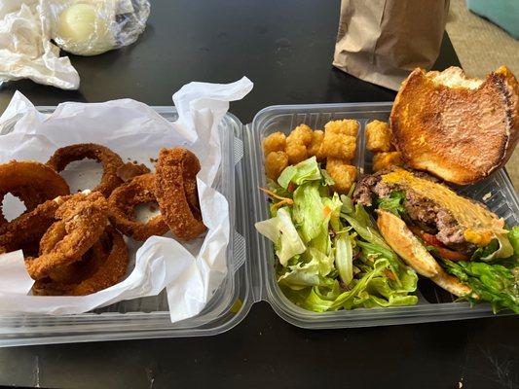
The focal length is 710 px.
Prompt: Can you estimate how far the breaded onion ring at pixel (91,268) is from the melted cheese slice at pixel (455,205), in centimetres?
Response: It comes to 28.0 cm.

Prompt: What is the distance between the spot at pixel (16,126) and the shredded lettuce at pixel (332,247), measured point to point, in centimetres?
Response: Roughly 27.2 cm.

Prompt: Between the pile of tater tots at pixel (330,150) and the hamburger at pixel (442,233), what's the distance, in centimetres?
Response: roughly 11.9 cm

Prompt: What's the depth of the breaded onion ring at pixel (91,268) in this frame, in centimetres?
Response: 53.2 cm or so.

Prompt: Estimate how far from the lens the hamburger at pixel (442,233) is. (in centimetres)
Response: The camera is 53.2 cm from the hamburger at pixel (442,233).

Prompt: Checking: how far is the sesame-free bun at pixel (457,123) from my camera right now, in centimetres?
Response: About 58.2 cm.

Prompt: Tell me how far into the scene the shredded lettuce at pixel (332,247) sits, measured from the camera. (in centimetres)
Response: I'd estimate 54.5 cm.

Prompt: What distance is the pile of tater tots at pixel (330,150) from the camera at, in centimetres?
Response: Approximately 59.2 cm.

